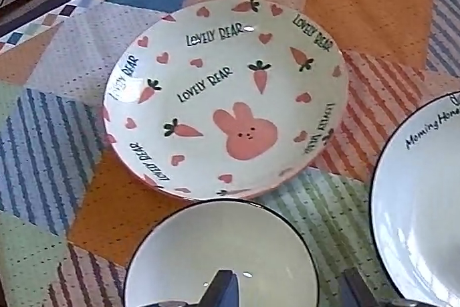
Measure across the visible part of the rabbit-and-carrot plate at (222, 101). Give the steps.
Real size ≈ 19.7 cm
Edge pixels: (104, 104), (346, 93)
Apparent size = sqrt((346 - 104)^2 + (104 - 93)^2) = 242 px
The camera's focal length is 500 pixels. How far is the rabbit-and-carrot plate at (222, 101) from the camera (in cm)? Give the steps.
Distance = focal length * real size / apparent size = 500 * 19.7 / 242 = 40.7 cm
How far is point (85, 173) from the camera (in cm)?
39.7
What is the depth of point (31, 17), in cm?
49.6
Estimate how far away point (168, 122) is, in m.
0.406
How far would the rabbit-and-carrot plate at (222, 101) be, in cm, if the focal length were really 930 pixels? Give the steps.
Distance = focal length * real size / apparent size = 930 * 19.7 / 242 = 75.7 cm
